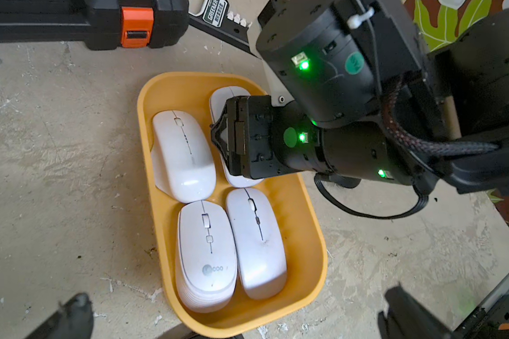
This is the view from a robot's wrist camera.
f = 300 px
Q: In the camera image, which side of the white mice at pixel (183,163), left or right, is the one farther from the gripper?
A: left
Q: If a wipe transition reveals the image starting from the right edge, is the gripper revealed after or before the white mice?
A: before
